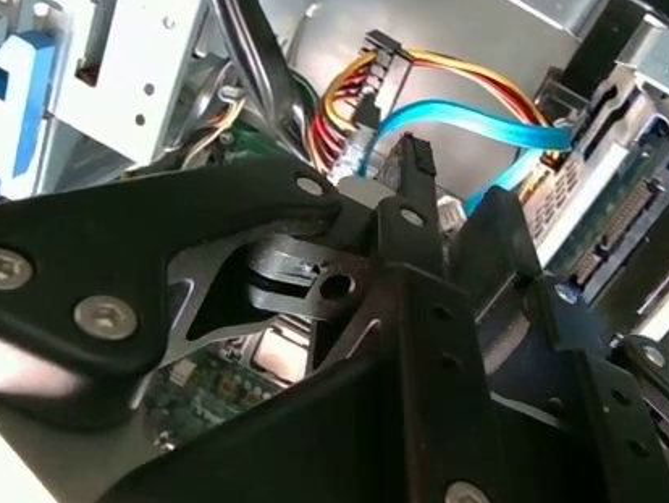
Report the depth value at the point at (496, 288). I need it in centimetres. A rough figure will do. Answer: 13 centimetres
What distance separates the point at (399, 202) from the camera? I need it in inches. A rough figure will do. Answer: 5 inches
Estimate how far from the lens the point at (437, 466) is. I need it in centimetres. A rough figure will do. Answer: 7 centimetres
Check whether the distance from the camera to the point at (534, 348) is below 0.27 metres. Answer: Yes
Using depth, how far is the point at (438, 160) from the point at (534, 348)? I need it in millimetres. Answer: 234 millimetres
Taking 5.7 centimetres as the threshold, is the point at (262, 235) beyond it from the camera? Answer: Yes
